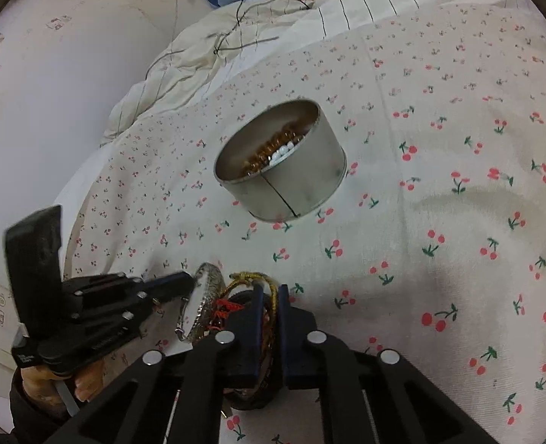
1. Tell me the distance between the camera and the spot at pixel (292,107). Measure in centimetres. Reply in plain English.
Around 18.8 centimetres.
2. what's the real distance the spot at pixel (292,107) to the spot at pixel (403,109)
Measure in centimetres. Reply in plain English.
That's roughly 9.5 centimetres.
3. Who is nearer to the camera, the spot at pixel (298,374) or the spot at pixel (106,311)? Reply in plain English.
Should be the spot at pixel (298,374).
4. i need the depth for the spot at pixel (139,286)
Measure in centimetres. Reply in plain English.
It's roughly 17.2 centimetres from the lens.
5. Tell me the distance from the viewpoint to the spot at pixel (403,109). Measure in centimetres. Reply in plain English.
Maybe 15.3 centimetres.
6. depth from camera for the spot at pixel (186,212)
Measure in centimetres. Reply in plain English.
Around 25.0 centimetres.
